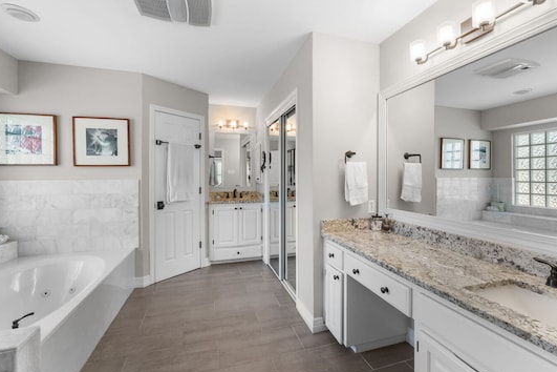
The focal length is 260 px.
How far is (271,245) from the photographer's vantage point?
3.89m

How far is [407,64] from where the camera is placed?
6.44 feet

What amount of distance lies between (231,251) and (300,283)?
1670 mm

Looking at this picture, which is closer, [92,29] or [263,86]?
[92,29]

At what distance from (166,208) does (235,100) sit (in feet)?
6.46

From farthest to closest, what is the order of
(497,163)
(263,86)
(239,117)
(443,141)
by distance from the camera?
(239,117), (263,86), (443,141), (497,163)

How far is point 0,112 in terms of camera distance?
2.60 metres

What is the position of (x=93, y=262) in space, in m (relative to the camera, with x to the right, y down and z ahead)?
(-1.86, 0.76, 2.67)

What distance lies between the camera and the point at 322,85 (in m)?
2.10

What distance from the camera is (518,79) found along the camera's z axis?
1318mm

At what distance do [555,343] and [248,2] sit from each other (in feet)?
7.25

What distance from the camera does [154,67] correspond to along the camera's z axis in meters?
2.83

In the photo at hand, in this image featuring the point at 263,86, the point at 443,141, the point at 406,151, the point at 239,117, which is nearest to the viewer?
the point at 443,141

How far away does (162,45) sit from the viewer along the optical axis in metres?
2.33

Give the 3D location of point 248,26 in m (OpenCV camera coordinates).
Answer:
(-0.24, -1.28, 2.02)

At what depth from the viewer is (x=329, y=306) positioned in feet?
6.97

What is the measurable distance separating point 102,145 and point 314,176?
2421 mm

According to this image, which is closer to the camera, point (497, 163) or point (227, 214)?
point (497, 163)

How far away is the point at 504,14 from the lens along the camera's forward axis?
4.17 ft

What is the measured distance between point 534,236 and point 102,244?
3656 millimetres

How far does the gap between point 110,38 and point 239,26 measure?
1.17 meters

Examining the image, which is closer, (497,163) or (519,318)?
(519,318)

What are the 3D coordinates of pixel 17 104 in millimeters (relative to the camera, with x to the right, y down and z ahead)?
(-2693, -844, 2645)
